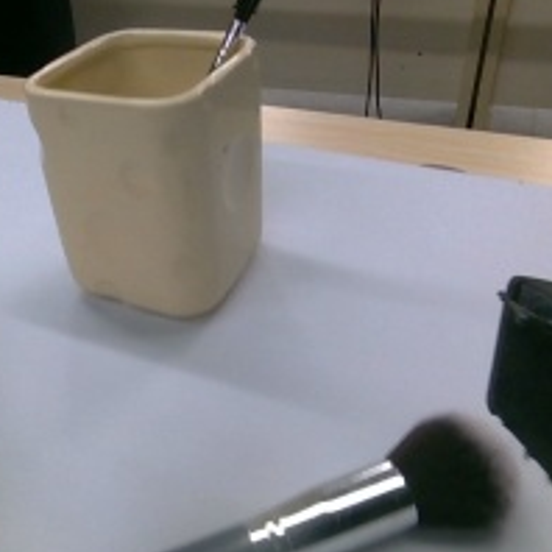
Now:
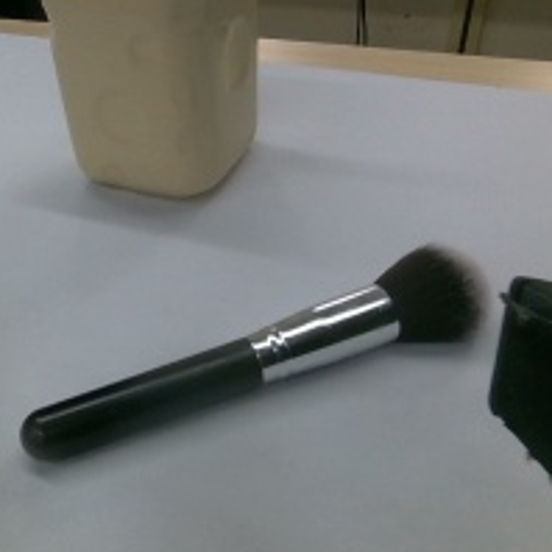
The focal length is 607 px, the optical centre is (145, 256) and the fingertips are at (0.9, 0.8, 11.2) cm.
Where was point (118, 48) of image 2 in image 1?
[109, 173]
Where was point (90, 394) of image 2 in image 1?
out of view
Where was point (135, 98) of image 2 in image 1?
[128, 222]
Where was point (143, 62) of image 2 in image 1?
[136, 189]
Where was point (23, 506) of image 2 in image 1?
out of view
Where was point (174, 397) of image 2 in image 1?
out of view
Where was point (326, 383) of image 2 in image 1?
out of view
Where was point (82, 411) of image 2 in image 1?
out of view
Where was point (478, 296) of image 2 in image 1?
[504, 483]
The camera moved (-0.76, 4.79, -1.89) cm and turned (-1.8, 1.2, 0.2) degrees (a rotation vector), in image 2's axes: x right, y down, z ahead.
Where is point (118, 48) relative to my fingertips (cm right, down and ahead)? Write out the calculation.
Match in image 1: (109, 173)
Lens distortion: small
Corrected for the turn = (109, 173) rotated by (1.8, -1.2, -0.2) degrees = (96, 153)
Disparity in y = 153 − 48 = 105 px
Pixels from centre = 153 − 256 = -103 px
Depth = (focal length × move down − pixels from centre × move ahead) / disparity = (607 × 4.79 − (-103) × (-1.89)) / 105 = (2907.53 − 194.67) / 105 = 2712.86 / 105 = 25.8 cm
Right of the camera = (x − centre x) × depth / focal length = (118 − 145) × 25.8 / 607 = -1.1 cm
Down from the camera = (y − centre y) × depth / focal length = (48 − 256) × 25.8 / 607 = -8.8 cm
From the fingertips = (right, down, depth) − fingertips = (-1.1, -8.8, 25.8) − (0.9, 0.8, 11.2) = (-2.0, -9.6, 14.6) cm
If I closed now, would that point be between the fingertips? no
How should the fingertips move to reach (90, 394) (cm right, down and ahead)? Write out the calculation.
Match in image 1: out of view, so can't triangulate
Estimated depth ≈ 19.6 cm
Right of the camera = (x − centre x) × depth / focal length = (90 − 145) × 19.6 / 607 = -1.8 cm
Down from the camera = (y − centre y) × depth / focal length = (394 − 256) × 19.6 / 607 = 4.5 cm
From the fingertips = (right, down, depth) − fingertips = (-1.8, 4.5, 19.6) − (0.9, 0.8, 11.2) = (-2.7, 3.7, 8.4) cm
If I closed now, would that point be between the fingertips? no
